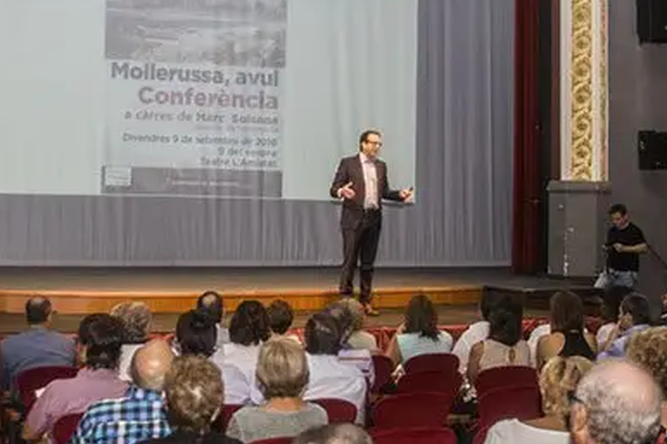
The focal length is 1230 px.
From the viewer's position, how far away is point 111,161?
11.3 meters

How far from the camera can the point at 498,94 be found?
44.0ft

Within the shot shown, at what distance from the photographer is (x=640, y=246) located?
10.0 meters

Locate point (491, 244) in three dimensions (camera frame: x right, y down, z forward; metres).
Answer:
(1.70, 0.24, 13.56)

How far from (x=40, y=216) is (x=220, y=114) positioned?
195cm

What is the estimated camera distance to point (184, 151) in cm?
1149

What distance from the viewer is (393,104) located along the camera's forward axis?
1278 centimetres

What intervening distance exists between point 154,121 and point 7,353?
590 centimetres

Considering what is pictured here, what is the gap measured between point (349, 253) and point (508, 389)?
14.2 ft

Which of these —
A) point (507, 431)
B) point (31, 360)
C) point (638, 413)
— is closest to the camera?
point (638, 413)

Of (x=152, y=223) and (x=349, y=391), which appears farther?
(x=152, y=223)

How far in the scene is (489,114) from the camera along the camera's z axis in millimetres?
13375

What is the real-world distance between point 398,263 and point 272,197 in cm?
178

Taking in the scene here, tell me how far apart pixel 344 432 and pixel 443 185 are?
36.8 feet

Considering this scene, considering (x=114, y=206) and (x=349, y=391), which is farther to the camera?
(x=114, y=206)

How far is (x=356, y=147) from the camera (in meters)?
12.4

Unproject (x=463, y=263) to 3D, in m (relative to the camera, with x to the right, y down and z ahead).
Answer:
(1.39, 0.44, 13.44)

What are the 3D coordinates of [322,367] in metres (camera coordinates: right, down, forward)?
(-0.05, 0.55, 4.71)

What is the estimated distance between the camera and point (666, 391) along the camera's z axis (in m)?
3.44

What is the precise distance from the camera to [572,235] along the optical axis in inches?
444

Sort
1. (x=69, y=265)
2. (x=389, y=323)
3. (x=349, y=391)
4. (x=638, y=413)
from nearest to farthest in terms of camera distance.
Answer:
(x=638, y=413) → (x=349, y=391) → (x=389, y=323) → (x=69, y=265)

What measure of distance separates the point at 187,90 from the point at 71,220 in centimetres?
163
